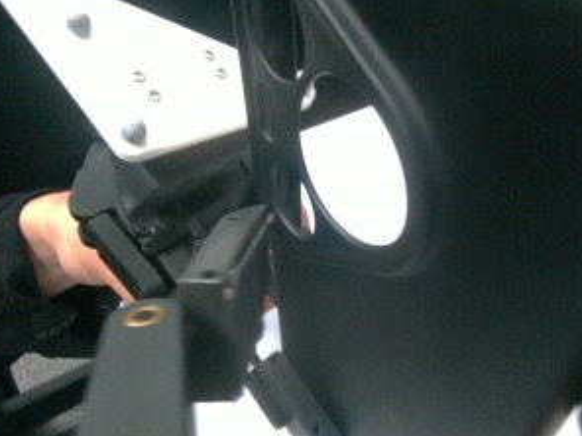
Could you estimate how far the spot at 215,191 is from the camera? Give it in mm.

168 millimeters

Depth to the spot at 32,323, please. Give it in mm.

230 millimeters

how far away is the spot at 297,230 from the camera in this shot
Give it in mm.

114 millimeters

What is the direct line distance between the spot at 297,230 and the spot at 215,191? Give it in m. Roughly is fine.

0.06 meters

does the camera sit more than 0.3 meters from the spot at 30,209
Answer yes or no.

No

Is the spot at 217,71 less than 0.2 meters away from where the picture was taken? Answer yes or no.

Yes

